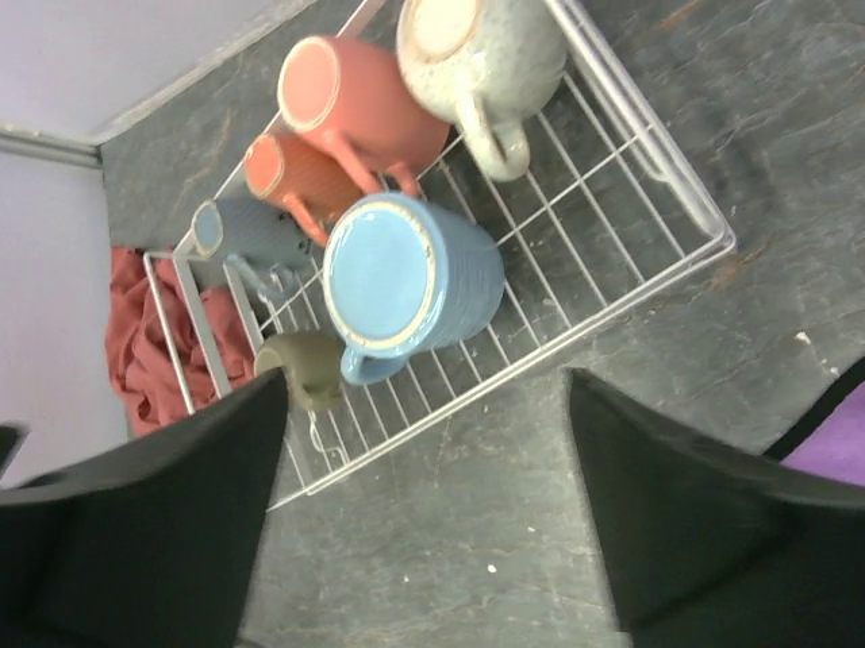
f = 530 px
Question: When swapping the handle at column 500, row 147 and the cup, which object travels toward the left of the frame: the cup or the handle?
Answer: the handle

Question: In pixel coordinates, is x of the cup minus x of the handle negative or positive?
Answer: negative

